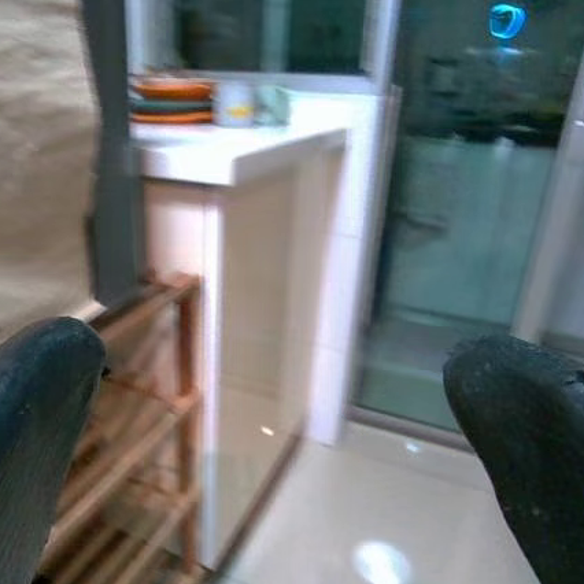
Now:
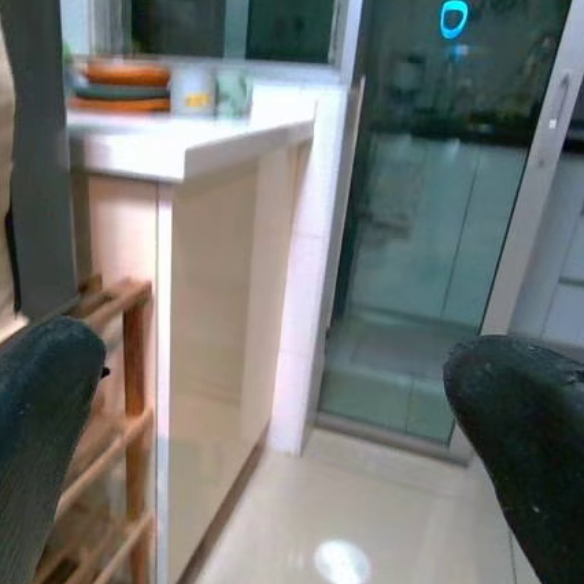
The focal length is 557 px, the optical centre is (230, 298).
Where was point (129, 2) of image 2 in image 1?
[178, 21]
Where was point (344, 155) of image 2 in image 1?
[378, 160]
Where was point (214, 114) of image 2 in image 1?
[254, 124]
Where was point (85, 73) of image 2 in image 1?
[138, 90]
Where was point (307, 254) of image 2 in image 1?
[343, 253]
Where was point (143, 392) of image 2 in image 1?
[192, 377]
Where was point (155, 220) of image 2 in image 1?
[203, 221]
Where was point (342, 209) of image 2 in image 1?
[376, 210]
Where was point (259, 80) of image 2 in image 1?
[296, 91]
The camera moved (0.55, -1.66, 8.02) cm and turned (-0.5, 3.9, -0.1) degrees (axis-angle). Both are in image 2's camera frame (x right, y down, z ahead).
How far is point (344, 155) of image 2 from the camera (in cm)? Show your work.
Match in image 1: (378, 160)
Lens distortion: small
Corrected for the turn = (378, 160) rotated by (0.5, -3.9, 0.1) degrees = (339, 157)
Disparity in x = 339 − 344 = -5 px, too small to triangulate
Depth ≈ 109.4 cm
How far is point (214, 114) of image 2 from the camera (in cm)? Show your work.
Match in image 1: (254, 124)
Lens distortion: small
Corrected for the turn = (254, 124) rotated by (0.5, -3.9, 0.1) degrees = (216, 119)
Disparity in y = 119 − 114 = 5 px, too small to triangulate
Depth ≈ 98.4 cm
